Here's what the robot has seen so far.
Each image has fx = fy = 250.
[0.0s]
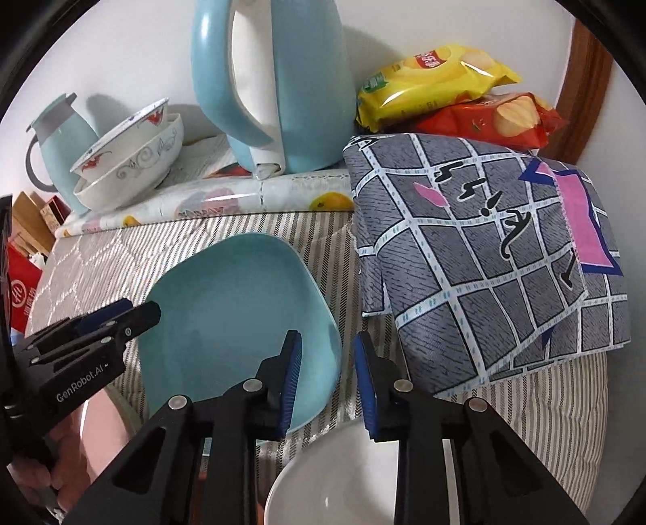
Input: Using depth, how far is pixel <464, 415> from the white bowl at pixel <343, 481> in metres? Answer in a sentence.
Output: From pixel <464, 415> to the white bowl at pixel <343, 481> it is 0.079 metres.
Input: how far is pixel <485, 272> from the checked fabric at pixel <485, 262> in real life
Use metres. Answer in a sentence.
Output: The 3D distance between the checked fabric at pixel <485, 262> and pixel <485, 272> comes to 0.008 metres.
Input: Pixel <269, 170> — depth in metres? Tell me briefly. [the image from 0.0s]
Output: Looking through the camera, pixel <269, 170> is about 0.206 metres away.
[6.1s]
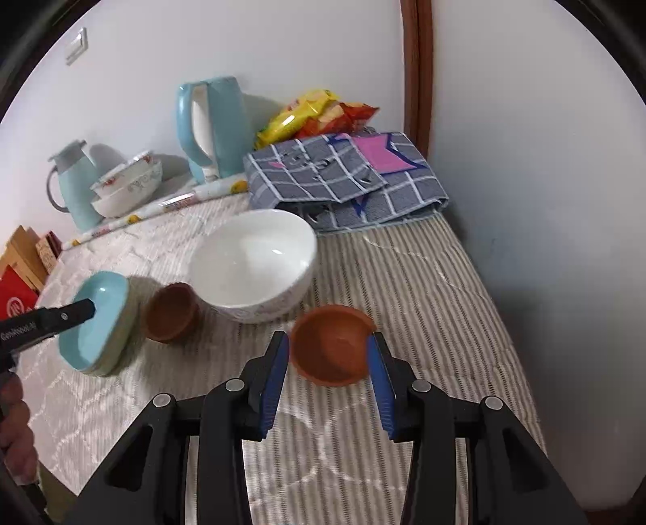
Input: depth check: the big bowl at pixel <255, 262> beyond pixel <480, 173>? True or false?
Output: False.
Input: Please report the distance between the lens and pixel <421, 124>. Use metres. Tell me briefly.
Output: Along the camera's viewing axis, pixel <421, 124> is 0.480 metres out.
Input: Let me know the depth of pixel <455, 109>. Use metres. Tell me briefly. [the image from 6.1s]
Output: The depth of pixel <455, 109> is 0.354 metres.
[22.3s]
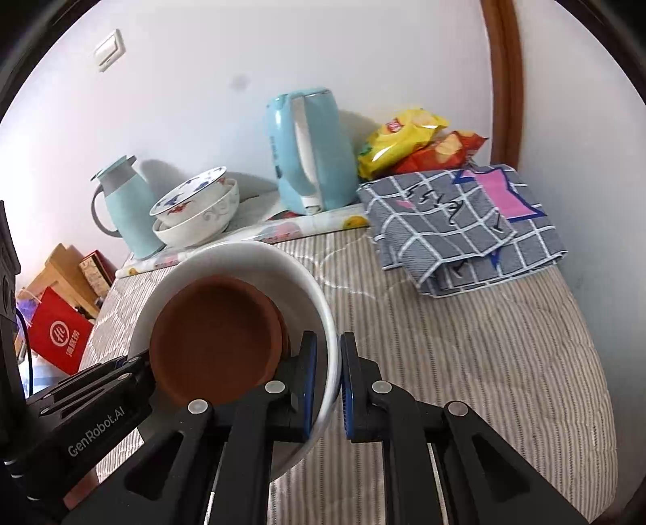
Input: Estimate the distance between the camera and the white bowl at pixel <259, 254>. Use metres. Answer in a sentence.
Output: The distance between the camera and the white bowl at pixel <259, 254> comes out to 0.125 metres.
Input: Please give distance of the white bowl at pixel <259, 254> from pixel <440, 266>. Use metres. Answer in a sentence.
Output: Taking depth into account, the white bowl at pixel <259, 254> and pixel <440, 266> are 0.222 metres apart.
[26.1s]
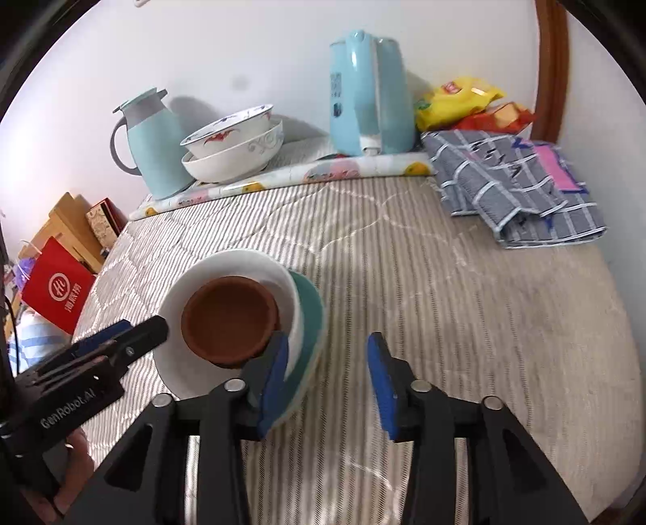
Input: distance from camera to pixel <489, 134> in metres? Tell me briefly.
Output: The z-distance from the camera to pixel <489, 134> is 0.255 metres.
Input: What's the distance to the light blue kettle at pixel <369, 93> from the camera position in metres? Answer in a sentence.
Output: Along the camera's viewing axis, the light blue kettle at pixel <369, 93> is 0.232 metres out.
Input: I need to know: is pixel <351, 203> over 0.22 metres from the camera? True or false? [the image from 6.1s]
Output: True.
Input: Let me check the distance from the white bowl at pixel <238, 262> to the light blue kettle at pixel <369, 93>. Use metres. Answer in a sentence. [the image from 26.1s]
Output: The actual distance between the white bowl at pixel <238, 262> and the light blue kettle at pixel <369, 93> is close to 0.240 metres.
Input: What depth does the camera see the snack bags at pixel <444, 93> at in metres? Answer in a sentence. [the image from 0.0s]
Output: The distance between the lens and the snack bags at pixel <444, 93> is 0.172 metres.
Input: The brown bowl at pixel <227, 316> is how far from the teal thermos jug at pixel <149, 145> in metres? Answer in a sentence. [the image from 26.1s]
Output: A straight line from the teal thermos jug at pixel <149, 145> to the brown bowl at pixel <227, 316> would be 0.422 metres long.
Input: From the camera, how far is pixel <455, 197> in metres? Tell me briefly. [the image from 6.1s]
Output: Along the camera's viewing axis, pixel <455, 197> is 0.456 metres out.
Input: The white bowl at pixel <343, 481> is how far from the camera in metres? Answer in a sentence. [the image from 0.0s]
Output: From where the picture was taken, the white bowl at pixel <343, 481> is about 0.095 metres away.
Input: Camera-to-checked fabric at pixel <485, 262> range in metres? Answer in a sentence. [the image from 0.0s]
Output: The camera sees the checked fabric at pixel <485, 262> at a depth of 0.130 metres.
